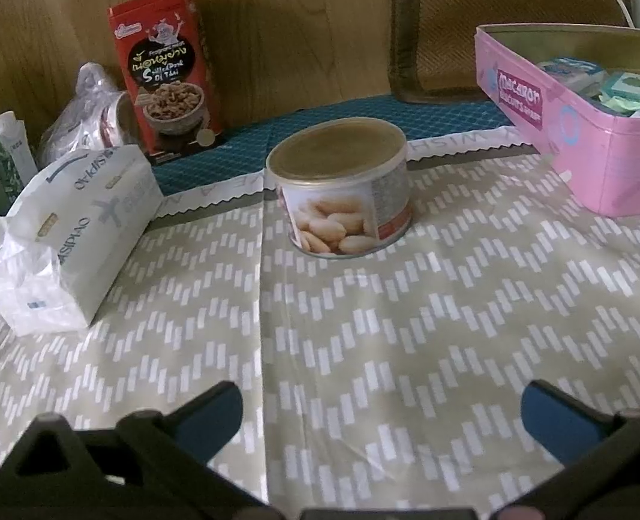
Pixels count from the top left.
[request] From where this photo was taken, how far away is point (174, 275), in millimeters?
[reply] 267 mm
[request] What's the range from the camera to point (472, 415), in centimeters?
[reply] 16 cm
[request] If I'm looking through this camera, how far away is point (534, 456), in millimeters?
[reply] 138 mm
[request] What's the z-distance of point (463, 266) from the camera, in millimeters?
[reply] 220 mm
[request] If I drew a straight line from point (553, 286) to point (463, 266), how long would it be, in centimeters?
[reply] 5 cm
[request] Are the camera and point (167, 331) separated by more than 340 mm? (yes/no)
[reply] no
